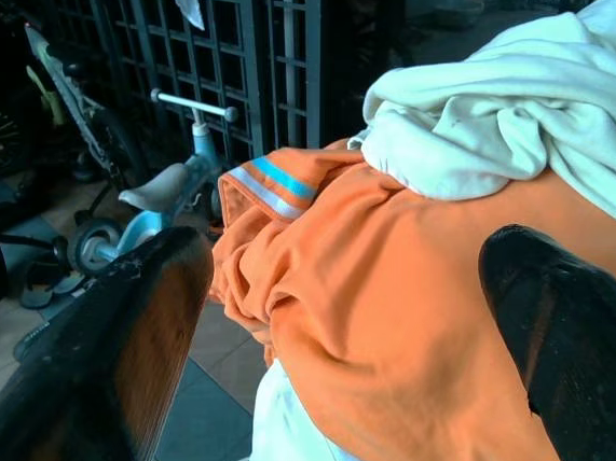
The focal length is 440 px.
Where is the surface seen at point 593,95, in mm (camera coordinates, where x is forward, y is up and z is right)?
(189, 60, 126)

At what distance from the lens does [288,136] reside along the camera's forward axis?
1.148 meters

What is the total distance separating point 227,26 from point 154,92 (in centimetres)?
26.1

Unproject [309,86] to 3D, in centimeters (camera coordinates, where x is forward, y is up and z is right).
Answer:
(102.9, 33.7, 0.4)

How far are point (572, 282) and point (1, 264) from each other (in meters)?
1.324

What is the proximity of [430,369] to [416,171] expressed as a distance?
0.318 ft

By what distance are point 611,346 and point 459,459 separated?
138 mm

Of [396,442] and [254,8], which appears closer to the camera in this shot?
[396,442]

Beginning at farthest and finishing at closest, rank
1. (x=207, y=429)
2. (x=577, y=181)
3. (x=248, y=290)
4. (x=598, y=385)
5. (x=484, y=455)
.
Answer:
(x=207, y=429) → (x=248, y=290) → (x=577, y=181) → (x=484, y=455) → (x=598, y=385)

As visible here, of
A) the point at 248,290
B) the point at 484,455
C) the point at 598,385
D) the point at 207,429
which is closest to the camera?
the point at 598,385

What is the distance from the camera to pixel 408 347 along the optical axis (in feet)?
0.595

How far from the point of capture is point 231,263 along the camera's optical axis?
29.2 centimetres

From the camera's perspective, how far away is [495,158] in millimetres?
202

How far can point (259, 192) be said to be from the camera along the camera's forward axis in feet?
0.965

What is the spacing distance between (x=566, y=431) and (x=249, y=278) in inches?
8.62

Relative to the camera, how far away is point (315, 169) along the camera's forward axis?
0.892 ft

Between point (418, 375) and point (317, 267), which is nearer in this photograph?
point (418, 375)

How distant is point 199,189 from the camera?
123.9 centimetres

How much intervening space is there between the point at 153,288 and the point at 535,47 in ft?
0.749

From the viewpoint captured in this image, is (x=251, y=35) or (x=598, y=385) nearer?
(x=598, y=385)

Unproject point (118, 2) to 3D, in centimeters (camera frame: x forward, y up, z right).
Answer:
(128.8, 66.4, -55.1)

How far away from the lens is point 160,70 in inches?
51.14

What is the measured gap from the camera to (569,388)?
0.231 ft
